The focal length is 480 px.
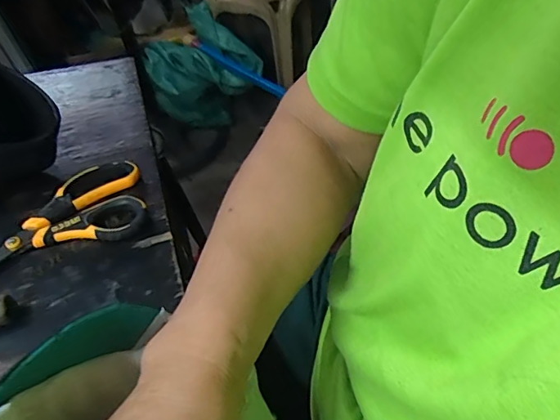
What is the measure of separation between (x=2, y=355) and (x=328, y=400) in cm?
23.2

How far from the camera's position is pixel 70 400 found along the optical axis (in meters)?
0.23

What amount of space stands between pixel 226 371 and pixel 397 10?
0.20 metres

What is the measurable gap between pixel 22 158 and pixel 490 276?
405 mm

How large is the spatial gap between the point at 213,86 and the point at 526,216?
1.47 m

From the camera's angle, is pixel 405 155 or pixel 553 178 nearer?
pixel 553 178

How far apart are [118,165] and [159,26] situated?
1.32 meters

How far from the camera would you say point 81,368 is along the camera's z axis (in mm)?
244

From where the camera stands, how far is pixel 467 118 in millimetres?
198

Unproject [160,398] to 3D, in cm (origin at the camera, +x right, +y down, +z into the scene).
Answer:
(-5.3, 8.6, 21.6)

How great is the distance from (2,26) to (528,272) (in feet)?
5.81

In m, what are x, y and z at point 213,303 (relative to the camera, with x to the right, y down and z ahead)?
(-0.034, 0.049, 0.250)

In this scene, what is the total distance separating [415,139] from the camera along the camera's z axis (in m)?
0.23

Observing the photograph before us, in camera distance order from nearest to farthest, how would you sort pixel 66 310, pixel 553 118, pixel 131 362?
pixel 553 118
pixel 131 362
pixel 66 310

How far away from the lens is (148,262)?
396 mm

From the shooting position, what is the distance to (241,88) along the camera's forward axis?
1.50 metres

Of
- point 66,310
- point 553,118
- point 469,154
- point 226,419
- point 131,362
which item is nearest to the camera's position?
point 553,118

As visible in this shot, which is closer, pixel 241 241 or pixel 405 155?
pixel 405 155

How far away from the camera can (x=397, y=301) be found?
0.24m

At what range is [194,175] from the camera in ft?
5.17

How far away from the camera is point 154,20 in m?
1.62

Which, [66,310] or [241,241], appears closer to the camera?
[241,241]

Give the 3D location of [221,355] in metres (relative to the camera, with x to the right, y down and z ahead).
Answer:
(-0.028, 0.071, 0.231)
